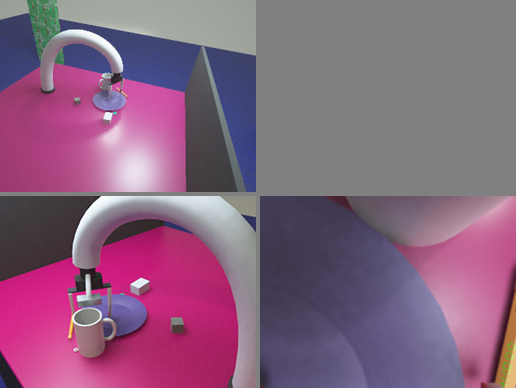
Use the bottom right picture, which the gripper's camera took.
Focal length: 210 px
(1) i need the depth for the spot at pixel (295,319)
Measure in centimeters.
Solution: 10.9 cm.
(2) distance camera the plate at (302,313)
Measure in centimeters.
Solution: The plate at (302,313) sits about 10.8 cm away.
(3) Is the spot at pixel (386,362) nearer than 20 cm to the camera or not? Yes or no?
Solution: Yes.
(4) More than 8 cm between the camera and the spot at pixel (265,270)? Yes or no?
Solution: Yes.
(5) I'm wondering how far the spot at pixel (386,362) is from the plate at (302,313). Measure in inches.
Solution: Around 1.9 in.
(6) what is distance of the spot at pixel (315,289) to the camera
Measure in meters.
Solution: That's 0.105 m.
